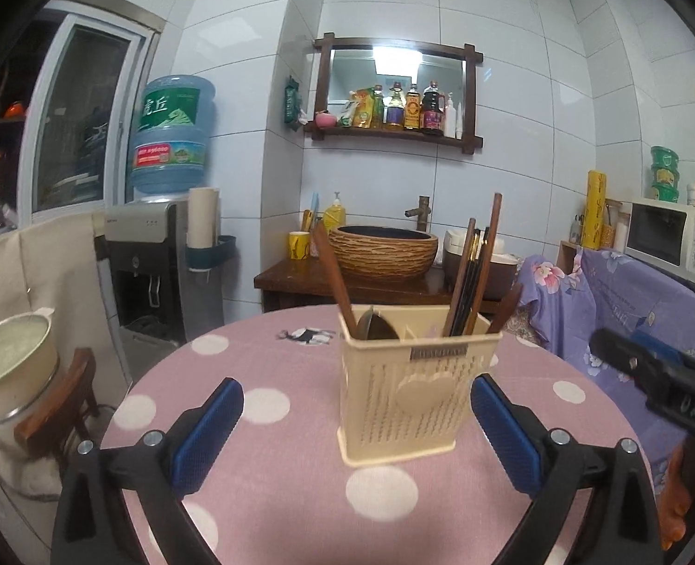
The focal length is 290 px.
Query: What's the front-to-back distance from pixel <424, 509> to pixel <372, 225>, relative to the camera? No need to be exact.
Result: 1.04 m
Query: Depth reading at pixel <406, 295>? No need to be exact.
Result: 0.81 m
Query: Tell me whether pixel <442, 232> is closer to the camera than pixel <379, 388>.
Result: no
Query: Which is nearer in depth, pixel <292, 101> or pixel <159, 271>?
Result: pixel <159, 271>
